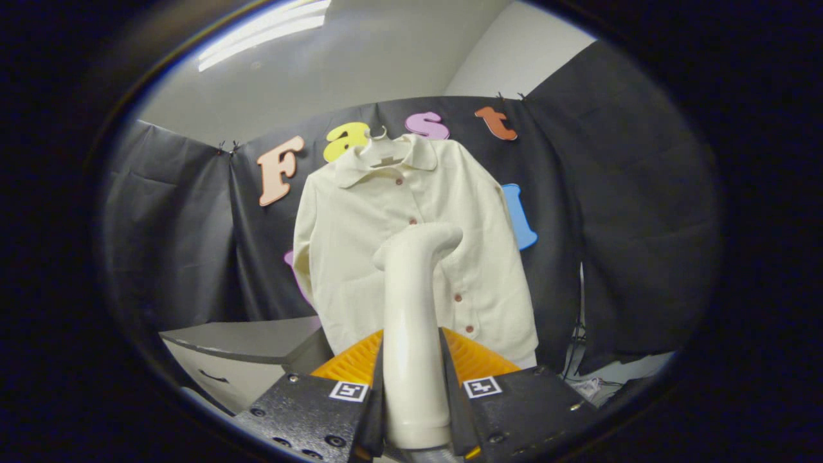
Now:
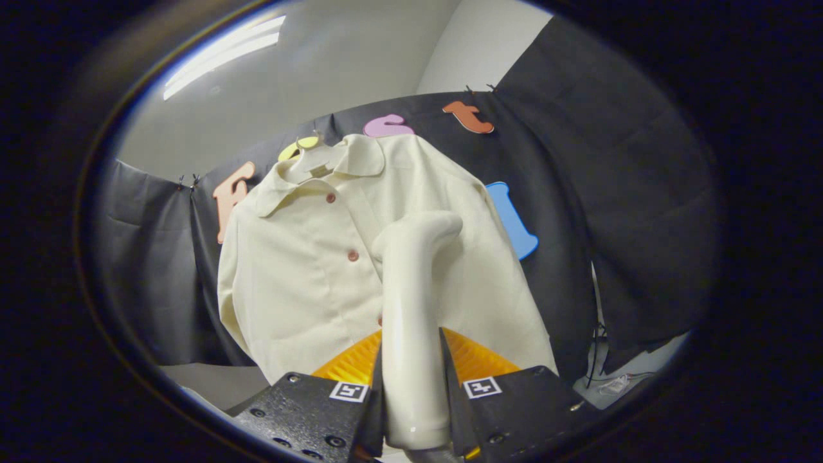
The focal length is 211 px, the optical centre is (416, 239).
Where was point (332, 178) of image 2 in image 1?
[399, 167]
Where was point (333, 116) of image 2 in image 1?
[377, 105]
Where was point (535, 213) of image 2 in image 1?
[539, 214]
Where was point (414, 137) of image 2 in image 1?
[457, 144]
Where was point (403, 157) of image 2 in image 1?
[449, 159]
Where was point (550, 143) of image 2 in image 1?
[563, 156]
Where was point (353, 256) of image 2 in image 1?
[413, 223]
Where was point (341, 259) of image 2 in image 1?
[405, 223]
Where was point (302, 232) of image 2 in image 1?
[376, 202]
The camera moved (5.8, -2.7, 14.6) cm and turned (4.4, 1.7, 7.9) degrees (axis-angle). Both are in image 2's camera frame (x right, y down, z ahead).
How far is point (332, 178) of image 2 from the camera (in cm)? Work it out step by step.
Match in image 1: (399, 167)
Lens distortion: too large to triangulate
Depth by eye ≈ 28.3 cm
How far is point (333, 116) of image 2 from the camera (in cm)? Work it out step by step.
Match in image 1: (377, 105)
Lens distortion: too large to triangulate
Depth by eye ≈ 78.0 cm
